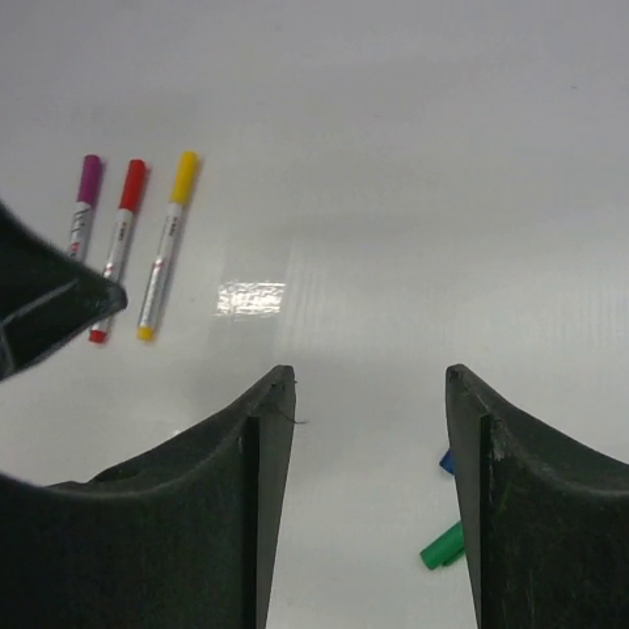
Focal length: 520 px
Can you tell me whether the magenta-capped pen at 92,167 is within 50 centimetres of the gripper's fingertips in a straight line?
a: No
b: Yes
b
In this photo, is the yellow cap at 188,167 on the left or the right side of the gripper?
a: right
b: left
b
